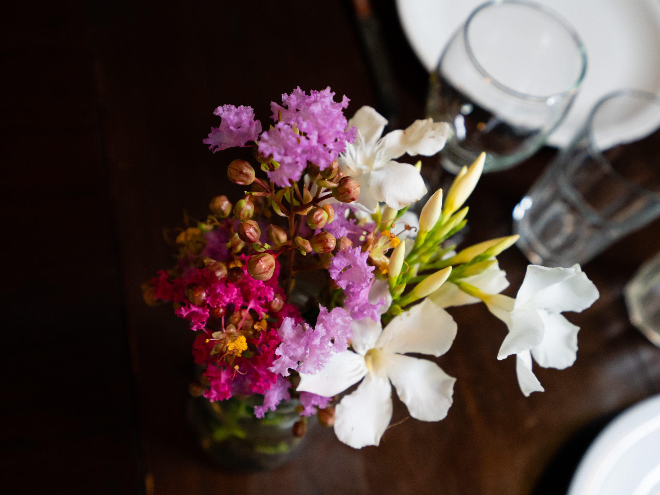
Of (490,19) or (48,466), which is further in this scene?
(490,19)

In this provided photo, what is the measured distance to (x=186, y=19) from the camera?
23.5 inches

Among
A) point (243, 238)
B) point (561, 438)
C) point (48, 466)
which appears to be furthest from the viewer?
point (561, 438)

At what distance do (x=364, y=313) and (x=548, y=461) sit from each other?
33 cm

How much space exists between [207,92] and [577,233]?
424 millimetres

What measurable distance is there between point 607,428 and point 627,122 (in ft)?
1.10

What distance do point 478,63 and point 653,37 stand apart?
16.9 inches

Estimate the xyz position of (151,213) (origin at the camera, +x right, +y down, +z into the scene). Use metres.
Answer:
(-0.17, -0.03, 0.50)

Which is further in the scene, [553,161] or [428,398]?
[553,161]

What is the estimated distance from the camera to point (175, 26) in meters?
0.59

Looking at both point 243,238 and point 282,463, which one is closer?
point 243,238

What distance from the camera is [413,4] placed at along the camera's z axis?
625 millimetres

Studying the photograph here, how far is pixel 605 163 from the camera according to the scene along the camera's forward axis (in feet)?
1.61

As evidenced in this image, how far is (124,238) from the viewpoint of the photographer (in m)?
0.49

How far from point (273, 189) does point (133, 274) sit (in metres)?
0.28

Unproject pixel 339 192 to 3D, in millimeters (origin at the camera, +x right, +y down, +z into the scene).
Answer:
(4, -23, 223)

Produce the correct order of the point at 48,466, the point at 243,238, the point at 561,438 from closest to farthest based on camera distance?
the point at 243,238 < the point at 48,466 < the point at 561,438

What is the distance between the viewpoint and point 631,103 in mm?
575

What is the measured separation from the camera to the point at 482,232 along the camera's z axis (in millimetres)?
550

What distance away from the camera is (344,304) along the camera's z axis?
9.9 inches

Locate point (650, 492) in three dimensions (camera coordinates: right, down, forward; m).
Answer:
(0.28, 0.21, 0.44)

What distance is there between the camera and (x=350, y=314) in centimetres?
25

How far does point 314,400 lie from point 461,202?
0.13 metres
